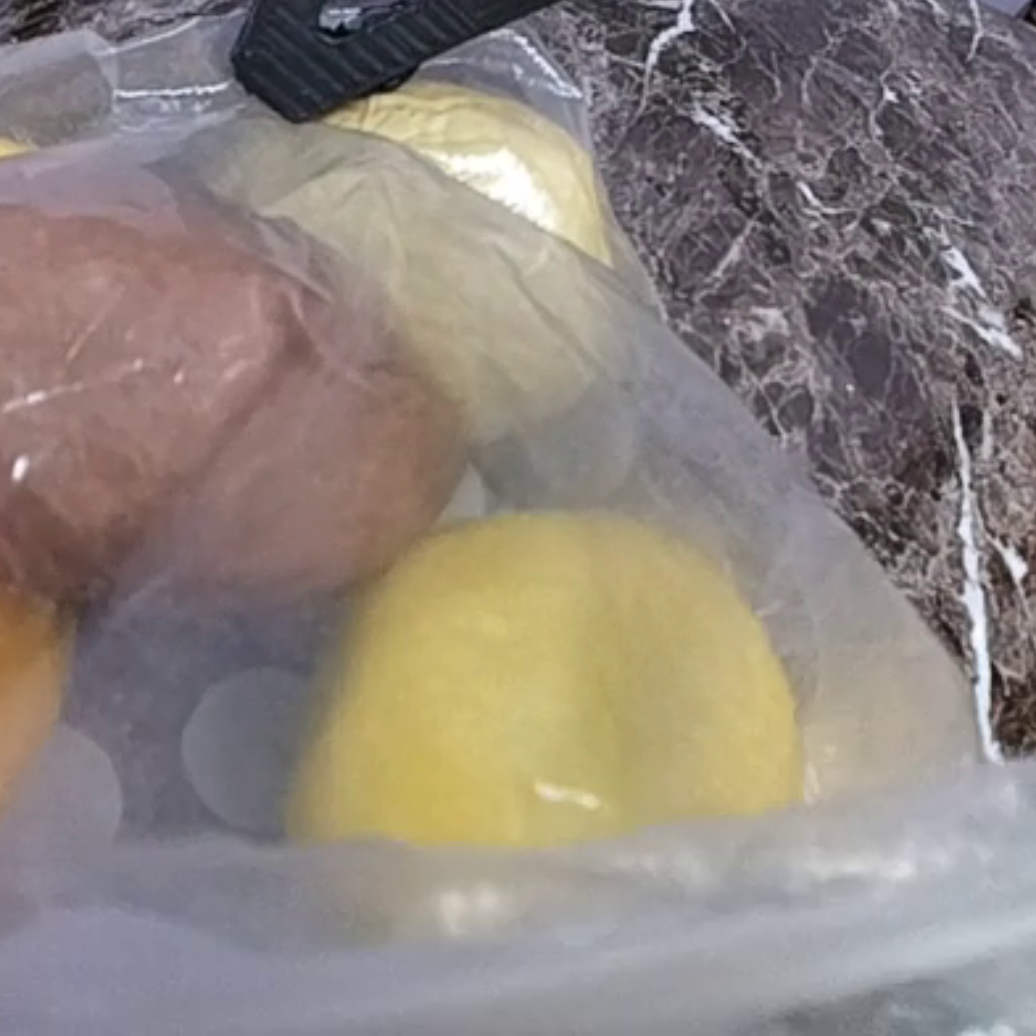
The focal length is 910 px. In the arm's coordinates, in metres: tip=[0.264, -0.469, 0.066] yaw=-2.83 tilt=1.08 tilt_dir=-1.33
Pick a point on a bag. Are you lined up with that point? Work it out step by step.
Bag: pixel (241, 454)
Spot straight below the gripper: (427, 923)
Offset right in the image ≈ -0.028 m
Offset up in the image ≈ 0.046 m
Image right, in the arm's axes = (cos(yaw), sin(yaw)) = (cos(-2.83), sin(-2.83)) = (-0.952, -0.307)
Image up, in the arm's axes = (-sin(yaw), cos(yaw)) = (0.307, -0.952)
Move = offset right × image right + offset up × image up = -0.028 × (-0.952, -0.307) + 0.046 × (0.307, -0.952) = (0.041, -0.035) m
Target = tip + move = (0.264, -0.469) + (0.041, -0.035) = (0.305, -0.504) m
Distance to move = √(0.041² + (-0.035)²) = 0.054 m
Lined up (within 0.02 m)? 0.054 ≥ 0.02, so no
